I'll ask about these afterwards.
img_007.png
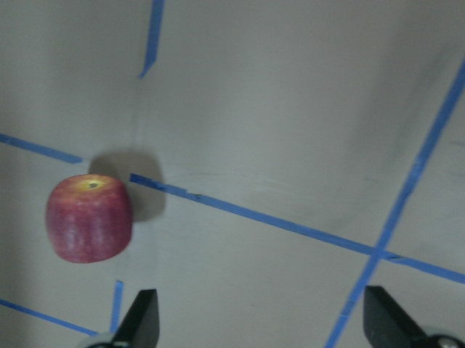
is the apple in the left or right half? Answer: left
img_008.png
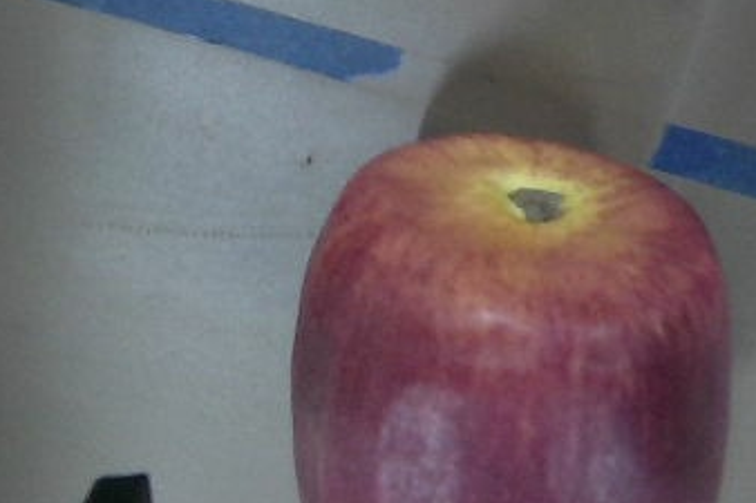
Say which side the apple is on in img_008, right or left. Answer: right
